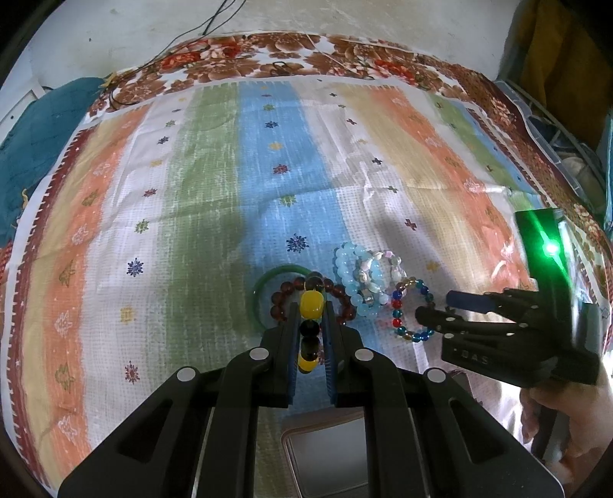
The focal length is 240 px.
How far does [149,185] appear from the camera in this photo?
267mm

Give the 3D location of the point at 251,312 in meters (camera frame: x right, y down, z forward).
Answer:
(-0.055, 0.055, 0.211)

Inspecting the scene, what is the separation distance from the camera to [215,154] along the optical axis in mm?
306

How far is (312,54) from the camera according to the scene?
52.4 centimetres

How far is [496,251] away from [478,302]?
0.164 m

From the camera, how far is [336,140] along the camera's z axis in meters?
0.341

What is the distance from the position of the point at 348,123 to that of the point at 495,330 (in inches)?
15.09

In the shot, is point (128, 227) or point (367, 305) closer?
point (367, 305)

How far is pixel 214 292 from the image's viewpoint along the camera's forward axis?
216 mm

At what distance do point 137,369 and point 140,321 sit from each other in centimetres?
4.9

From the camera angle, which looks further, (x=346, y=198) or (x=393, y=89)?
(x=393, y=89)

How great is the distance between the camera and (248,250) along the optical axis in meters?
0.241

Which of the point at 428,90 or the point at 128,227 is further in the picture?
the point at 428,90

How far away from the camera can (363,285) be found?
224mm

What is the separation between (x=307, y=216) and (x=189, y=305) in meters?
0.160

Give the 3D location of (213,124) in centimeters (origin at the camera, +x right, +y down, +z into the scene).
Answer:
(-16.8, -22.3, 34.0)

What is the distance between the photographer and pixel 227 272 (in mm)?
228
